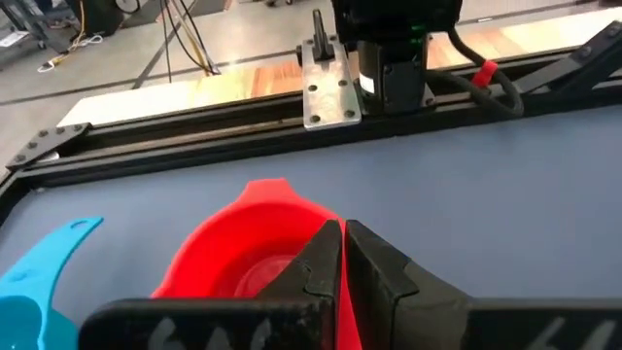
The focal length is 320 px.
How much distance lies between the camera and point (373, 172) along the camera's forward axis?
25.3 centimetres

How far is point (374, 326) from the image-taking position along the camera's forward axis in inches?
2.76

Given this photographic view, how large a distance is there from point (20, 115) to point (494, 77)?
322.3cm

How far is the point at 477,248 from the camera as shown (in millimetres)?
195

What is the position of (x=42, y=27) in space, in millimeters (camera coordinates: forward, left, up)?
(3349, 2917, 1616)

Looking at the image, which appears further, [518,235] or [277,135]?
[277,135]

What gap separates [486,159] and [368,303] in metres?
0.21

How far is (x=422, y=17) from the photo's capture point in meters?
0.21

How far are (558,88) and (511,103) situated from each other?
4.1 centimetres

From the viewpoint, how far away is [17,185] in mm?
294

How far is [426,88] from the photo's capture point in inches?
11.08

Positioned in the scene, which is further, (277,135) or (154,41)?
(154,41)

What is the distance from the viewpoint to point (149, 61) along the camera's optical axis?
272.2 centimetres

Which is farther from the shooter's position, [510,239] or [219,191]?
[219,191]

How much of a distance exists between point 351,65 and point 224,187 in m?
0.20

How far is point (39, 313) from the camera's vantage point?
6.86 inches

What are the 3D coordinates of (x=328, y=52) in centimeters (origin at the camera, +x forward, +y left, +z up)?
(35.4, -1.7, 14.1)

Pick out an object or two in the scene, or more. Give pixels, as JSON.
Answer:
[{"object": "red cup", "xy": [255, 247]}]
